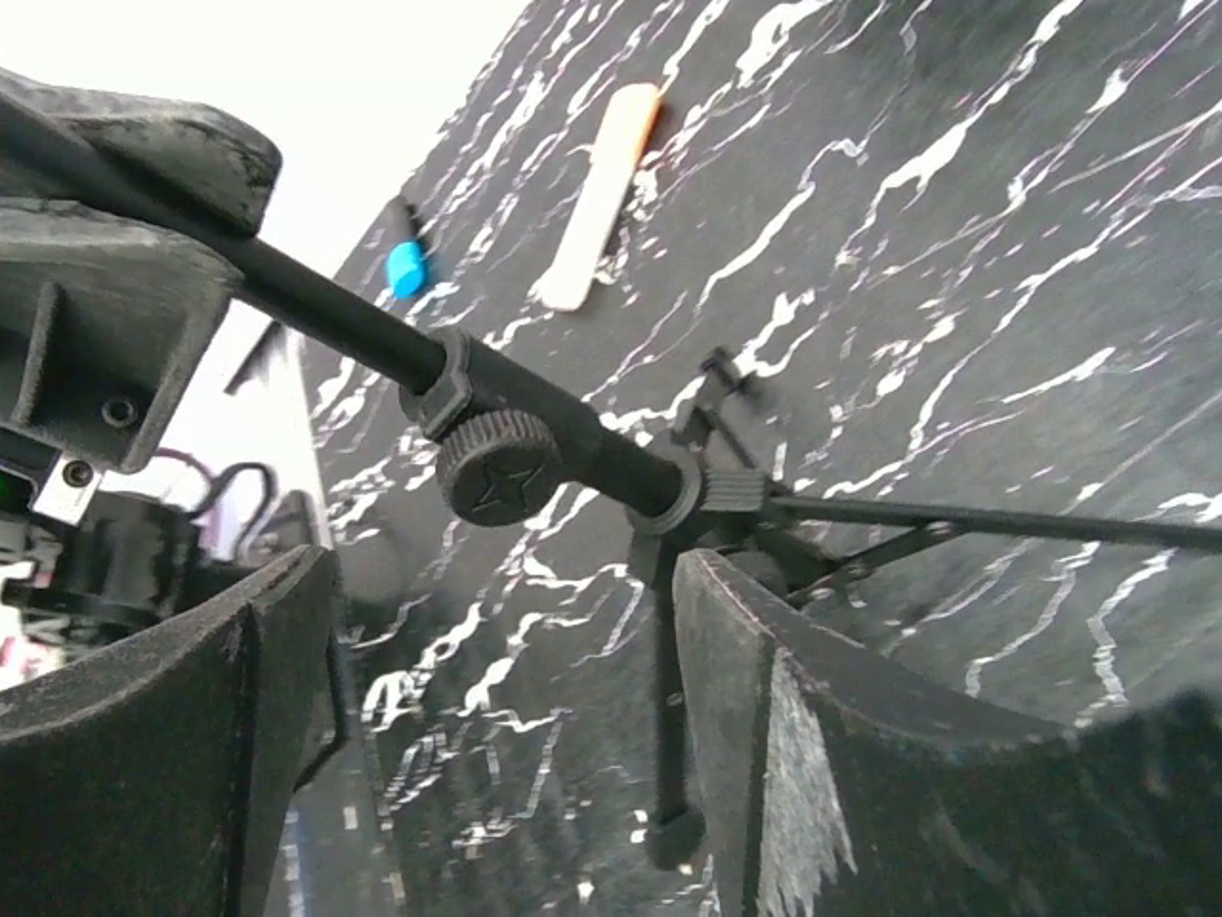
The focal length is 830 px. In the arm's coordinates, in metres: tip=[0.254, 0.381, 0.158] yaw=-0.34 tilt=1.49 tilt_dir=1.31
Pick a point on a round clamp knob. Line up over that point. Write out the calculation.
Round clamp knob: at (499, 463)
Going straight down, the gripper lands at: (874, 718)
Offset right in the picture ≈ 0.011 m, ignoring height (the point only appears left of the landing spot because of the viewpoint)
Offset up in the picture ≈ 0.011 m
Picture right, in the arm's axes = (cos(yaw), sin(yaw)) = (cos(-0.34), sin(-0.34)) = (0.943, -0.333)
Picture up, in the arm's axes = (-sin(yaw), cos(yaw)) = (0.333, 0.943)
Move = offset right × picture right + offset up × picture up = 0.011 × (0.943, -0.333) + 0.011 × (0.333, 0.943) = (0.014, 0.007) m
New position = tip + move = (0.254, 0.381) + (0.014, 0.007) = (0.268, 0.388) m
Length of the move = √(0.014² + 0.007²) = 0.016 m
Lined up before the move (within 0.02 m)? 0.016 < 0.02, so yes
